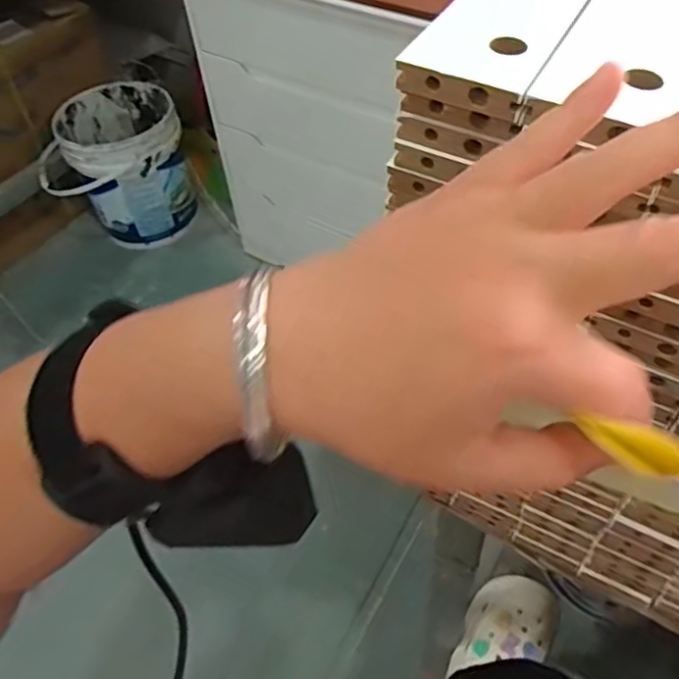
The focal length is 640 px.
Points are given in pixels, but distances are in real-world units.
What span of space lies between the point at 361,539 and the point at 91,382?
121.7 cm

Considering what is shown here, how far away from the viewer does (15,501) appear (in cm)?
26.6

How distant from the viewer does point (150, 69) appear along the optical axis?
6.459 ft

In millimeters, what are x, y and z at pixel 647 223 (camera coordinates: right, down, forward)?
(79, -29, 154)

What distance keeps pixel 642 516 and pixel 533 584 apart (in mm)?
604

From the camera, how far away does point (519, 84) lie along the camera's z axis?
210mm

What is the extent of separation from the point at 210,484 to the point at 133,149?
1519 millimetres

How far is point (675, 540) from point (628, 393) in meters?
0.260

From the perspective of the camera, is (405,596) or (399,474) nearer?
(399,474)

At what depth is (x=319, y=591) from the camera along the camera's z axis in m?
1.307

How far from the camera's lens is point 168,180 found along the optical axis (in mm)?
1742

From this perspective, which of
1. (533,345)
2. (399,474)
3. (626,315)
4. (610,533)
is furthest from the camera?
(610,533)

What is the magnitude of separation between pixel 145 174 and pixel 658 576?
1.558 metres

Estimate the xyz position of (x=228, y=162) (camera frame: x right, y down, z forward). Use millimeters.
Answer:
(-255, -414, 1475)

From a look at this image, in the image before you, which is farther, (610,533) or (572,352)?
(610,533)

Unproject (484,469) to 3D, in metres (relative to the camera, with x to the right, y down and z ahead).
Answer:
(0.041, 0.035, 0.182)

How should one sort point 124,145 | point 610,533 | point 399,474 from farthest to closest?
point 124,145 > point 610,533 > point 399,474

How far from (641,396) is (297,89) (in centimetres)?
131.4

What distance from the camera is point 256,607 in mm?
1289

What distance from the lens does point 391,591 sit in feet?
4.318

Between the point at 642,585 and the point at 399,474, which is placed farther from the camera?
the point at 642,585

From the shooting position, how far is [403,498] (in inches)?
55.15

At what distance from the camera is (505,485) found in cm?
18.6
